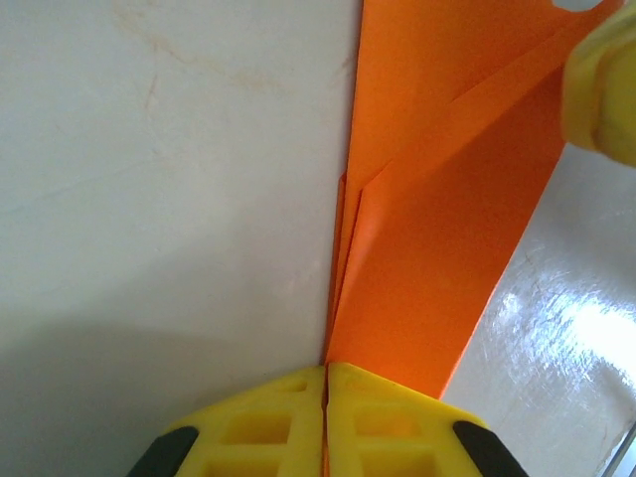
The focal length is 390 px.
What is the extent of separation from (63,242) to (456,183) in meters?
0.093

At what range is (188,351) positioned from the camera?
7.7 centimetres

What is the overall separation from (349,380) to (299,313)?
1.8cm

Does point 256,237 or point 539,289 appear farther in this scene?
point 539,289

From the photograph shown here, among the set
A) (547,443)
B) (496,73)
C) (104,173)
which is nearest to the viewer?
(104,173)

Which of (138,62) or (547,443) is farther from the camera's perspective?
(547,443)

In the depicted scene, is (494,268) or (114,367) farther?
(494,268)

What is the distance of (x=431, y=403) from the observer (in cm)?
7.0

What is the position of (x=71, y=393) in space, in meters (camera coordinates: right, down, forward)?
(-0.043, 0.027, 0.067)

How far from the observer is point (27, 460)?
0.214ft

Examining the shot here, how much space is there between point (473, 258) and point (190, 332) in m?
0.084

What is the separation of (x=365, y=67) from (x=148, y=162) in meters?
0.051

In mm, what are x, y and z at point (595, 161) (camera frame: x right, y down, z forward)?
(108, -30, 150)

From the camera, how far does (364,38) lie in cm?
8.6

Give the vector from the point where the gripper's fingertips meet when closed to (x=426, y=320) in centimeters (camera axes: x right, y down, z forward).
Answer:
(2.9, -1.2, 1.7)

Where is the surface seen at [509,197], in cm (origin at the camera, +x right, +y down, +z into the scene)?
(5.9, -1.3, 12.0)

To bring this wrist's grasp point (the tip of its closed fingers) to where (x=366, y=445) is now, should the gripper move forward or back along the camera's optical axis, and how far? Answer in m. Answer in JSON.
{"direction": "back", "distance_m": 0.035}

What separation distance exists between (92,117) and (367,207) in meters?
0.059

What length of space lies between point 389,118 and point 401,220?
0.083ft

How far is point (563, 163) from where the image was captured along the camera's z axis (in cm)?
13.8

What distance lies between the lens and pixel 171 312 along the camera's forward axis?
0.074m

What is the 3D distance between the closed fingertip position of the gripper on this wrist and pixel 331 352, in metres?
0.007

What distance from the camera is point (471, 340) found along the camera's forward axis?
0.124 m

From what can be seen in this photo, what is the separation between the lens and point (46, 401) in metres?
0.065

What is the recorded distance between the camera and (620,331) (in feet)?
0.607

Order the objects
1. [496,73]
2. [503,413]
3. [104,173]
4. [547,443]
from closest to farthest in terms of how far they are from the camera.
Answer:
1. [104,173]
2. [496,73]
3. [503,413]
4. [547,443]

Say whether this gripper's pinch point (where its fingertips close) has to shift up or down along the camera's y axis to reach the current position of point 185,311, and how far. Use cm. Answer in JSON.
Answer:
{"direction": "up", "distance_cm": 2.1}
